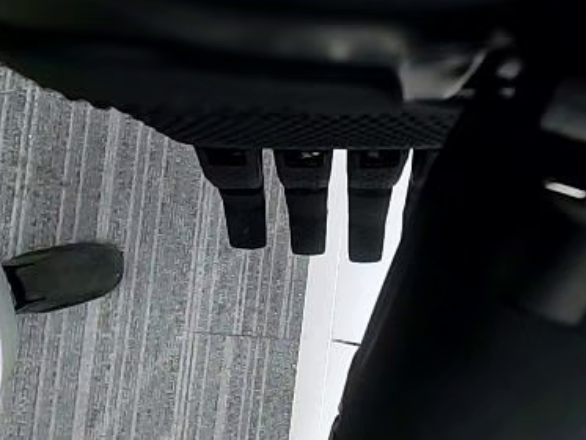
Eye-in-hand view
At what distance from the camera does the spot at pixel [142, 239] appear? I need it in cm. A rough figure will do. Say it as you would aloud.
sixty centimetres
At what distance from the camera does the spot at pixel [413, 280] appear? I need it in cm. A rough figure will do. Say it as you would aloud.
five centimetres
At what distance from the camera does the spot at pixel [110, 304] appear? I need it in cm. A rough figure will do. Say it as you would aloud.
fifty-eight centimetres
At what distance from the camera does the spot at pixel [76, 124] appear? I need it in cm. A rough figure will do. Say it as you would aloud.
fifty-nine centimetres
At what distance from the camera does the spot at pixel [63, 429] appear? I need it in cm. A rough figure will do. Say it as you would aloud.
fifty-five centimetres
